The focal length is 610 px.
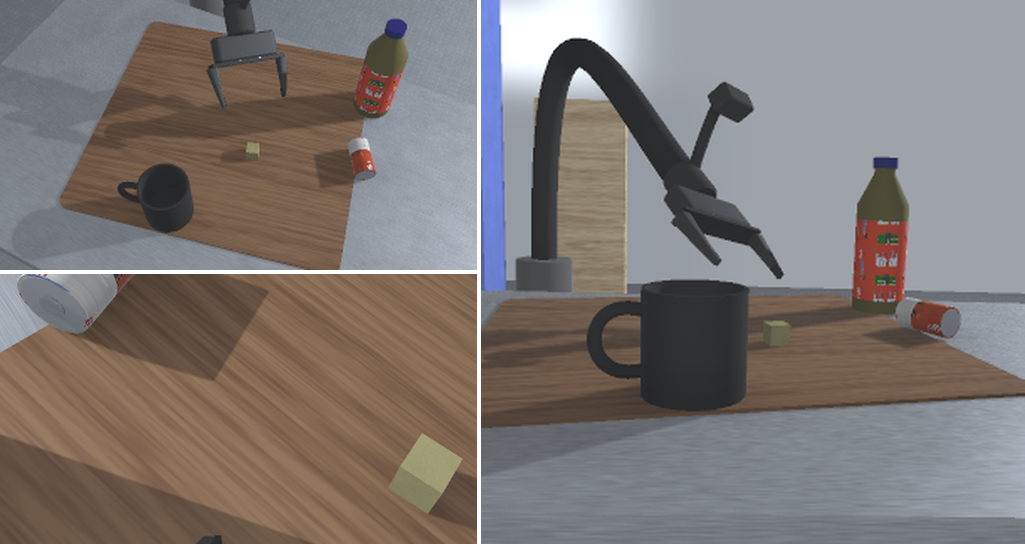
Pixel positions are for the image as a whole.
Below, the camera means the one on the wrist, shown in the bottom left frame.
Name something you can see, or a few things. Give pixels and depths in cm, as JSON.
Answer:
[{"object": "block", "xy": [424, 473], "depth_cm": 23.7}]

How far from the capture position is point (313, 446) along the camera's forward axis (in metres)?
0.265

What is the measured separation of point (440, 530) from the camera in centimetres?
24.5

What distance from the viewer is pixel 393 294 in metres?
0.317

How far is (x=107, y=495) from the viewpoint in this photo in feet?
0.818

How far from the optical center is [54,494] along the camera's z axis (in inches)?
9.80

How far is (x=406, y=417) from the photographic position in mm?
275

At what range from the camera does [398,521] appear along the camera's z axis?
247mm

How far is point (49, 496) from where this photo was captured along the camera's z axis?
0.248 metres
